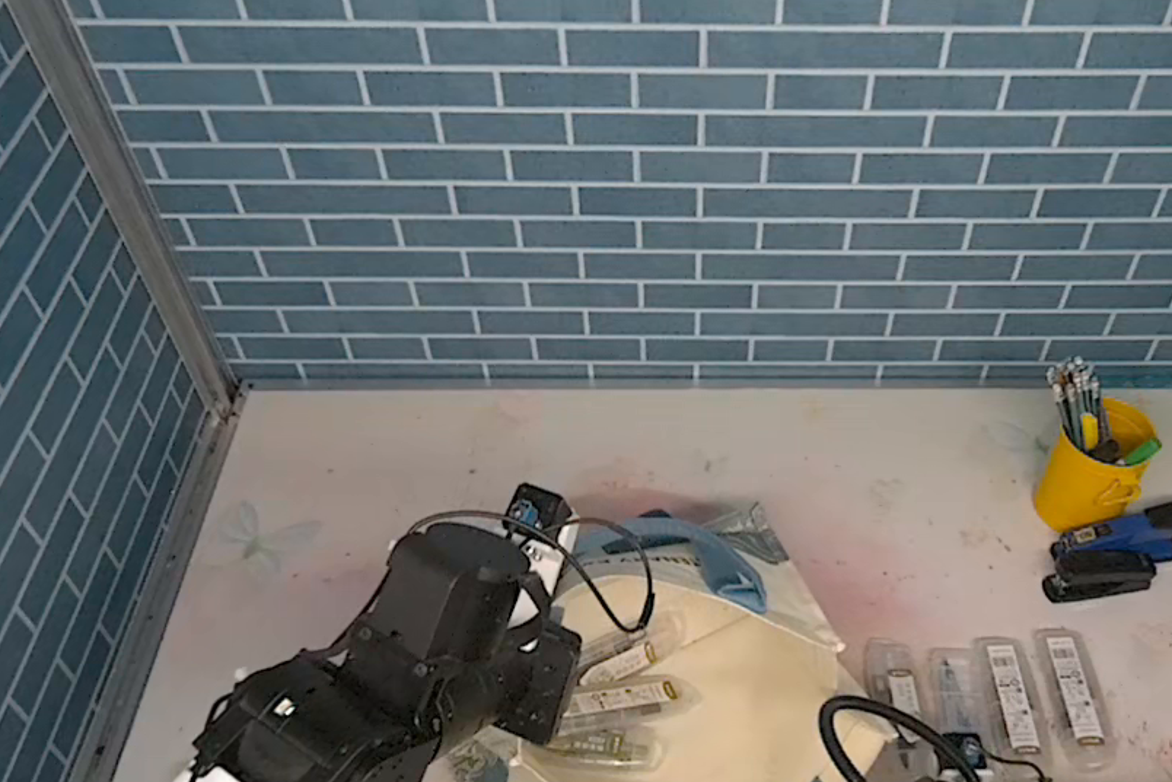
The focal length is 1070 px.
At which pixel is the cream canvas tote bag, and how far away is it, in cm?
(771, 756), 92.3 cm
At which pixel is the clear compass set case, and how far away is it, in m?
(891, 668), 0.993 m
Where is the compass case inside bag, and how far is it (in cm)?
(592, 702), 93.3 cm
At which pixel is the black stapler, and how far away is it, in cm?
(1079, 572), 103.5 cm
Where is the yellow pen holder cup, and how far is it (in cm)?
(1077, 490), 104.6 cm
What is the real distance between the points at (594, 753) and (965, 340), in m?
0.646
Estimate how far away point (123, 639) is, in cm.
108.2
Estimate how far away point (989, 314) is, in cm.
120.9
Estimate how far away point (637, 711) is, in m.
0.935
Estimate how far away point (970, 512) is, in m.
1.128
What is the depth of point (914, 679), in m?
0.983
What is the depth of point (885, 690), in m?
0.978
